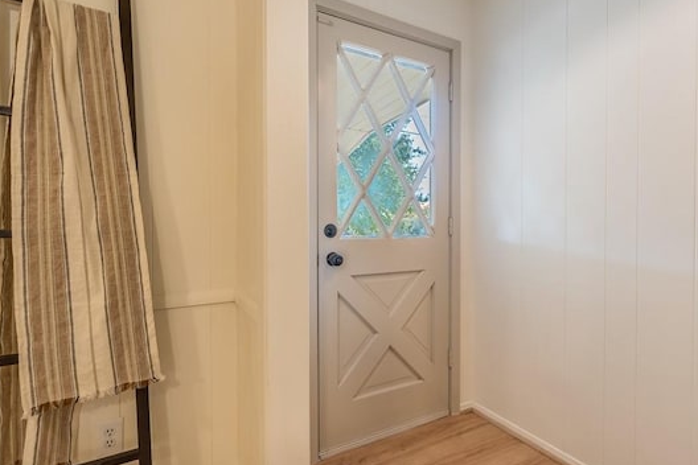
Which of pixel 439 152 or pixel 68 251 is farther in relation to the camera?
pixel 439 152

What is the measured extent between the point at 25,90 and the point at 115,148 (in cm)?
28

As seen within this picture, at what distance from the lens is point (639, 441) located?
166 centimetres

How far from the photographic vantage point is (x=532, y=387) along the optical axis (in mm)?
2049

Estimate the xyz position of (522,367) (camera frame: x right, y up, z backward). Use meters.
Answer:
(0.90, -0.70, -2.09)

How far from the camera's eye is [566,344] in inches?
74.6

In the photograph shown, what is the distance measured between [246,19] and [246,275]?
911 mm

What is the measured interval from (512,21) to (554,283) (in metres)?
1.37

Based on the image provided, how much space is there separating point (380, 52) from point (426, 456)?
2041mm

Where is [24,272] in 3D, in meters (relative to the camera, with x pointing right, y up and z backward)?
(-0.92, -0.11, -1.06)

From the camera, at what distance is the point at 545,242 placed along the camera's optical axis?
197 centimetres

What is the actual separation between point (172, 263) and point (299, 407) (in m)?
0.68

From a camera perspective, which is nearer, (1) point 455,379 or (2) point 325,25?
(2) point 325,25

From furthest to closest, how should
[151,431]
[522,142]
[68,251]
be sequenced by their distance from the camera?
[522,142], [151,431], [68,251]

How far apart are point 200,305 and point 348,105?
1180 millimetres

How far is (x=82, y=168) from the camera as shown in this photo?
3.78 feet

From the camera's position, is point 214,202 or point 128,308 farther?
point 214,202

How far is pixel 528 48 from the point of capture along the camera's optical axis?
2.01 metres

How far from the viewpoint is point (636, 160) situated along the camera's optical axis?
5.31 feet

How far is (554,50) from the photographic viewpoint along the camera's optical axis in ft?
6.21

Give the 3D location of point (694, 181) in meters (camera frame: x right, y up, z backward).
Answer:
(1.23, 0.18, -1.46)

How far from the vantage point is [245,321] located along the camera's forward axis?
1415 mm

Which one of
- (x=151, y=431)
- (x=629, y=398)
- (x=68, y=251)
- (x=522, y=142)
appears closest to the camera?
(x=68, y=251)
